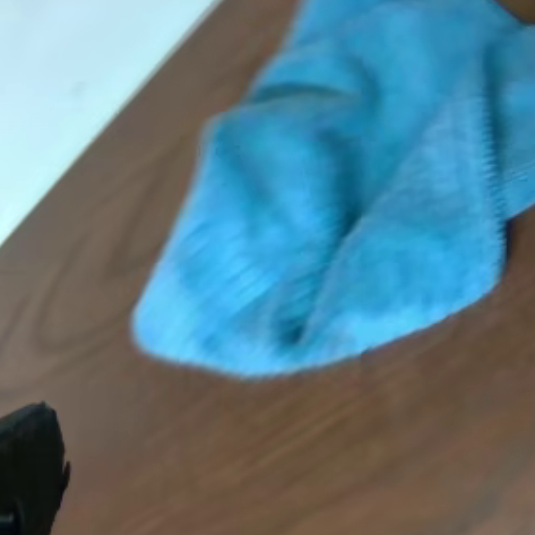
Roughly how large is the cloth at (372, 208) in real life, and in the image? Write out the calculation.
True span ≈ 19.5 cm
Opposite edges: (268, 375), (499, 7)
Span in pixels = √((499 − 268)² + (375 − 7)²) = 434 px
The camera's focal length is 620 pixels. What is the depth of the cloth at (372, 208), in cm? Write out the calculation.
Distance from the camera = focal length × true span ÷ span in pixels = 620 × 19.5 ÷ 434 = 27.9 cm
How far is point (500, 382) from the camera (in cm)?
24.7
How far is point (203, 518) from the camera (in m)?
0.334
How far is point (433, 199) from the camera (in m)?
0.249
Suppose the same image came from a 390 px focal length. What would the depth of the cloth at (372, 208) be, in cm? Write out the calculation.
Distance from the camera = focal length × true span ÷ span in pixels = 390 × 19.5 ÷ 434 = 17.5 cm
